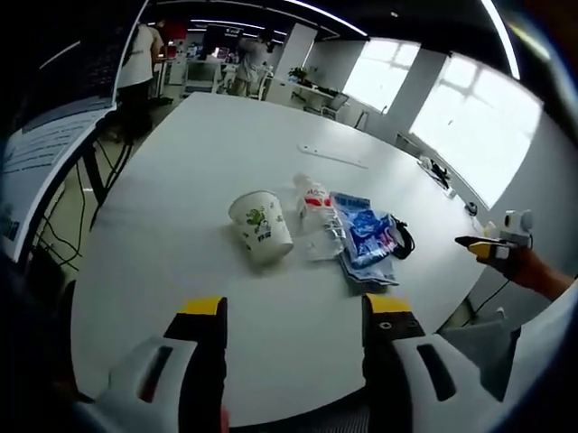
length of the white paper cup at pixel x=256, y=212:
9 centimeters
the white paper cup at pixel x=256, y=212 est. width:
6 centimeters
